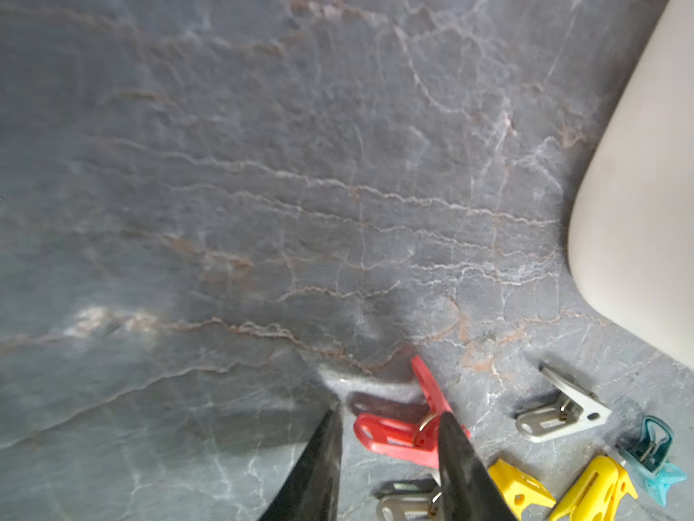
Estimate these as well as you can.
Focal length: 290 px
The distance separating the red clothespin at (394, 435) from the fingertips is 8 millimeters.
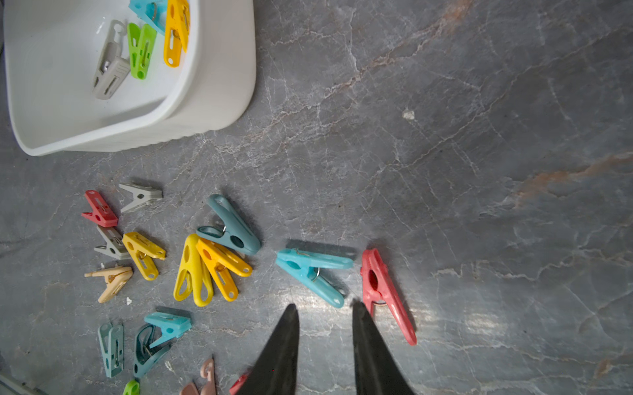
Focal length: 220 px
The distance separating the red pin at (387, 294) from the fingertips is 55 millimeters.
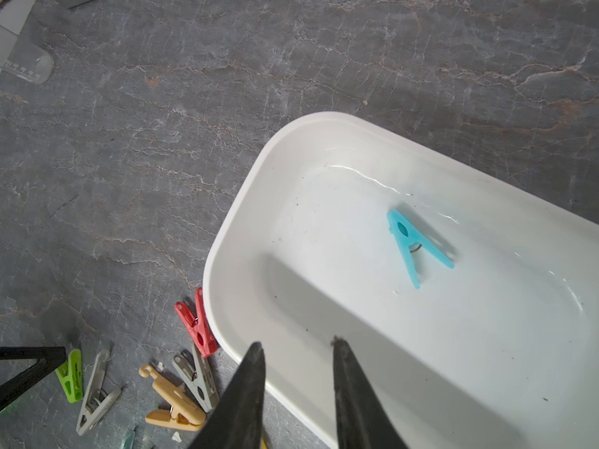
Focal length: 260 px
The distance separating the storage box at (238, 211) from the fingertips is 103 millimeters.
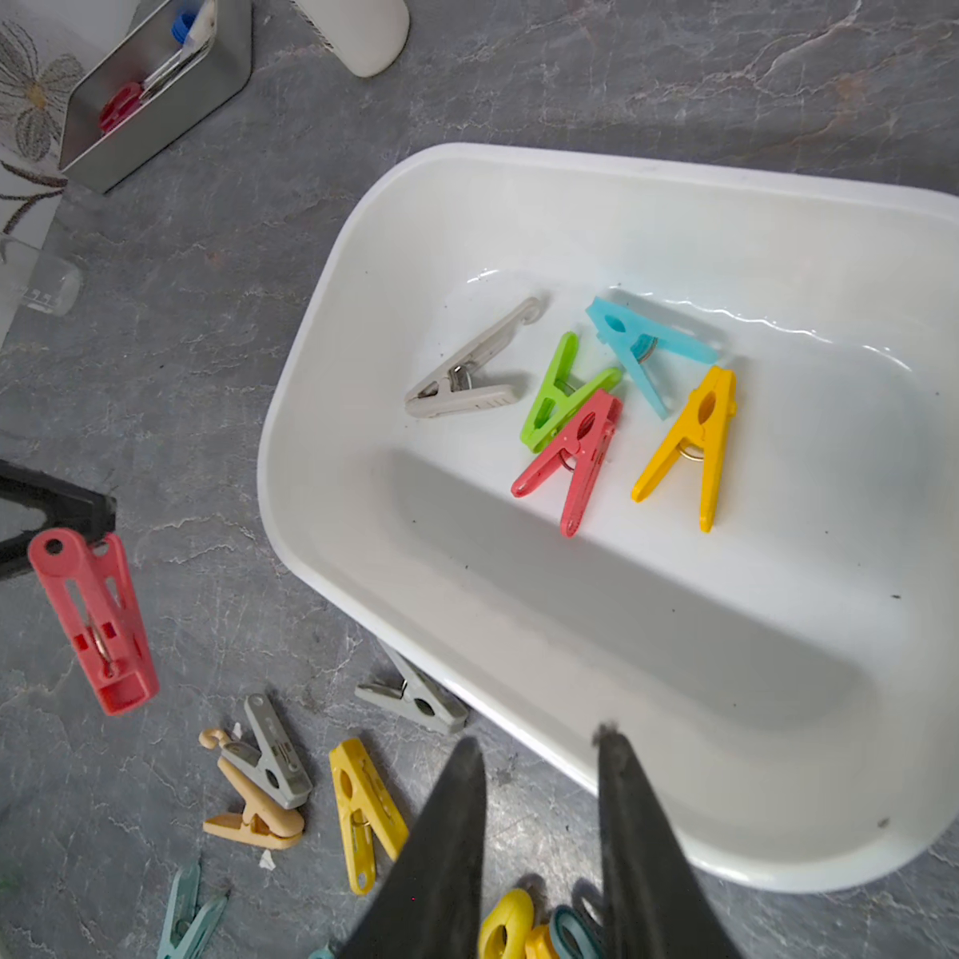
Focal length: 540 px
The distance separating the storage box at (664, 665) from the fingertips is 113 millimeters.
